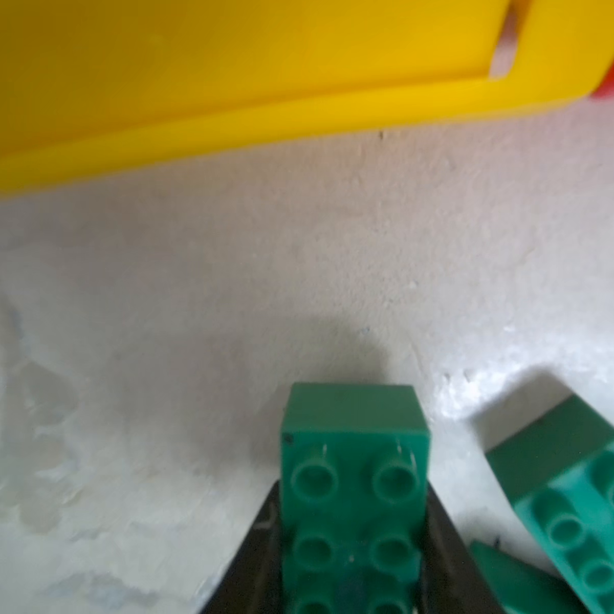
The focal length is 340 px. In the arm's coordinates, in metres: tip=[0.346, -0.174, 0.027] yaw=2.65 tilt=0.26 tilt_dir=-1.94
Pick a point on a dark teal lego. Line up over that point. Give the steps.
Dark teal lego: pixel (355, 431)
Where the gripper would land: (345, 495)
Error right in the image ≈ 0.003 m
Error up in the image ≈ 0.029 m
Image right, in the arm's axes = (cos(yaw), sin(yaw)) = (cos(2.65), sin(2.65)) = (-0.882, 0.472)
Image up, in the arm's axes = (-sin(yaw), cos(yaw)) = (-0.472, -0.882)
Move = error right × image right + error up × image up = 0.003 × (-0.882, 0.472) + 0.029 × (-0.472, -0.882) = (-0.016, -0.024) m
Goal = tip + move = (0.346, -0.174) + (-0.016, -0.024) = (0.330, -0.198) m
Length of the move = √((-0.016)² + (-0.024)²) = 0.029 m
Lined up already (within 0.02 m)? 0.029 ≥ 0.02, so no
